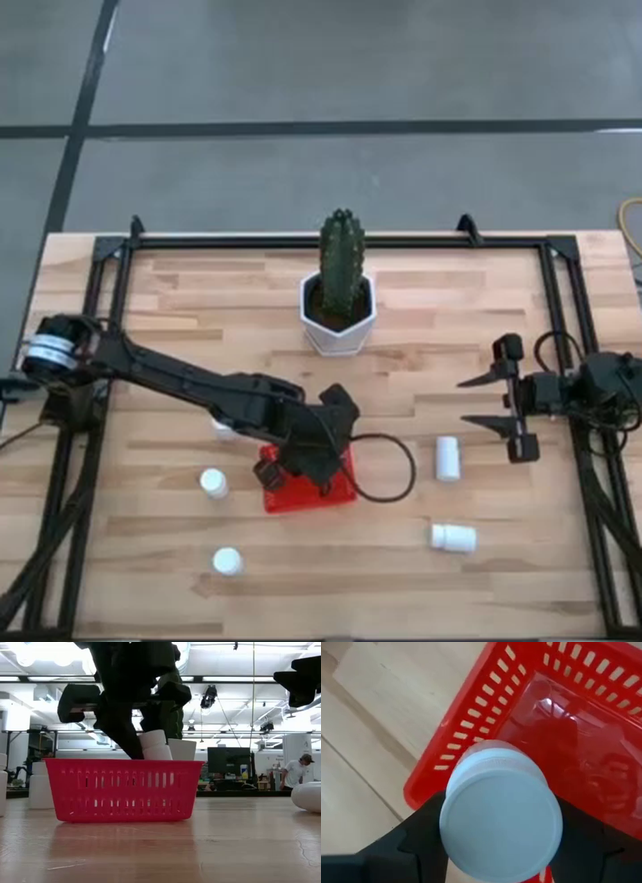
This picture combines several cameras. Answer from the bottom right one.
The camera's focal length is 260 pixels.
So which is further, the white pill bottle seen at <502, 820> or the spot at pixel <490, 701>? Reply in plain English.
The spot at pixel <490, 701> is more distant.

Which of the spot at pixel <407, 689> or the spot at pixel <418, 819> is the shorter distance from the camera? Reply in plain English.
The spot at pixel <418, 819> is closer to the camera.

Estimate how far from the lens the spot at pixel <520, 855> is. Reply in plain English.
76 millimetres or so.

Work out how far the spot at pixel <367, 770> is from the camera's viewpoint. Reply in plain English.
The spot at pixel <367, 770> sits about 200 millimetres away.

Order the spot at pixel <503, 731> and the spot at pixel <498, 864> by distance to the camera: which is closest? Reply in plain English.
The spot at pixel <498, 864>.

